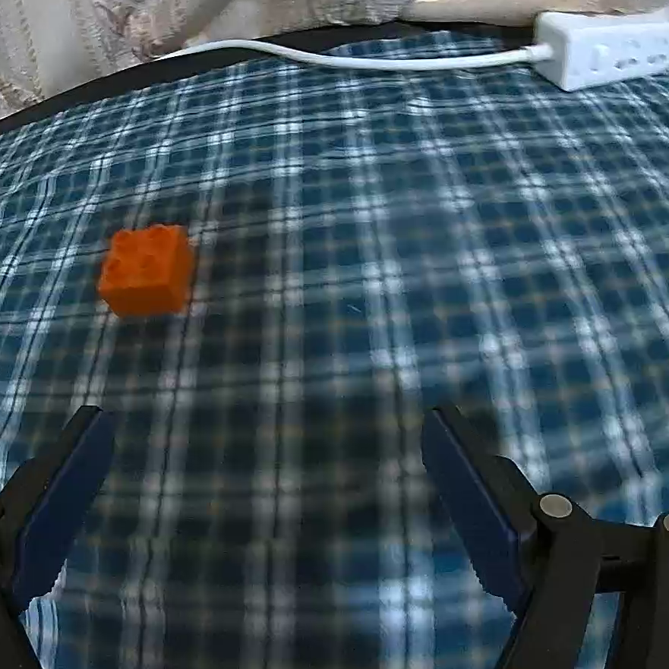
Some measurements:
Input: If the orange toy brick at (147,270) and the white power strip traded places in a tray, with the white power strip moving to where the orange toy brick at (147,270) is, which way in the image would the white power strip move, left or right?
Output: left
Input: If the orange toy brick at (147,270) shifted slightly right in the frame, would the horizontal distance between the orange toy brick at (147,270) and the white power strip shrink?
Output: yes
Input: Scanning the photo from top to bottom, do you reach the orange toy brick at (147,270) before the white power strip?
Output: no
